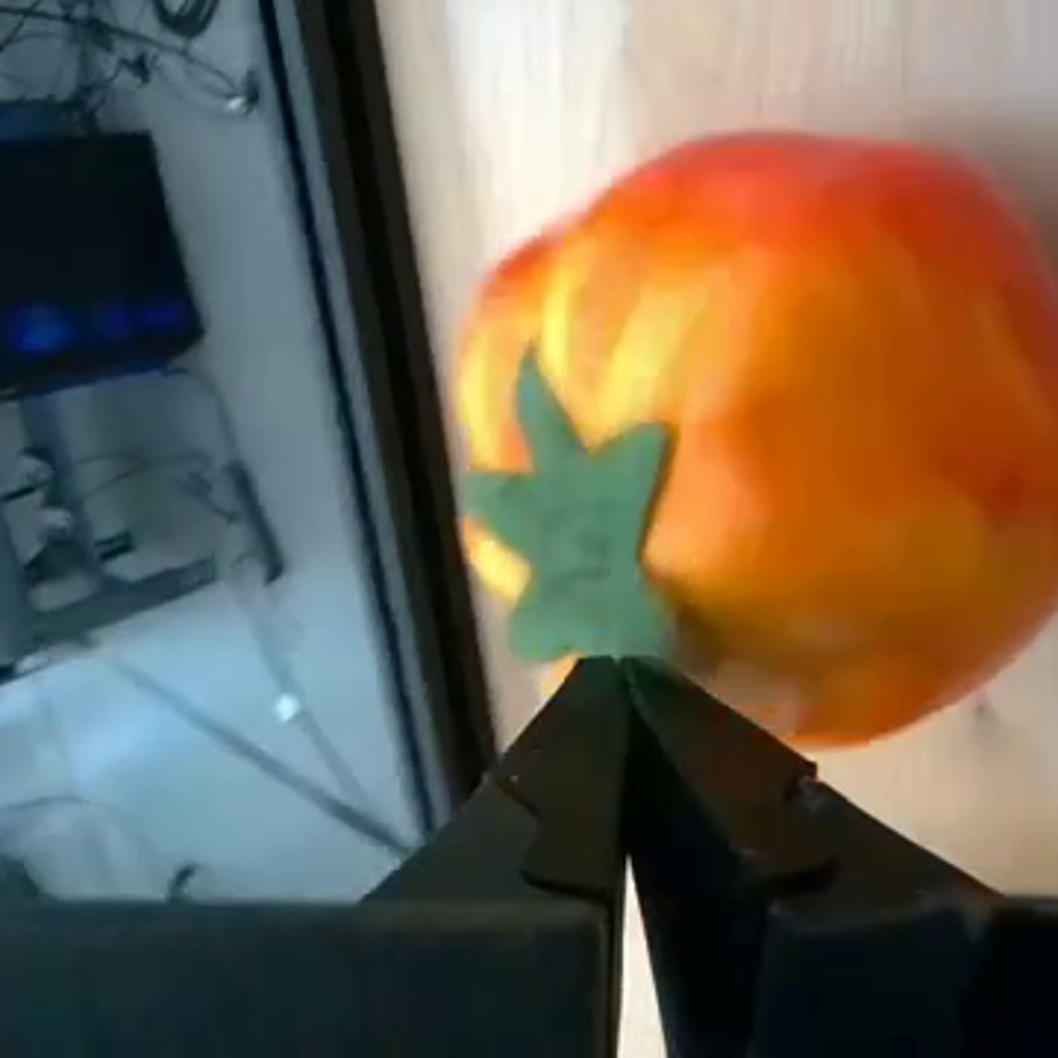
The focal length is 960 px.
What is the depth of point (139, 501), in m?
2.75
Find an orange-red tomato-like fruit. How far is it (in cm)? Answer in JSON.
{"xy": [792, 304], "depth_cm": 9.8}
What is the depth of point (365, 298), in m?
0.21
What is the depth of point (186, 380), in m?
2.27
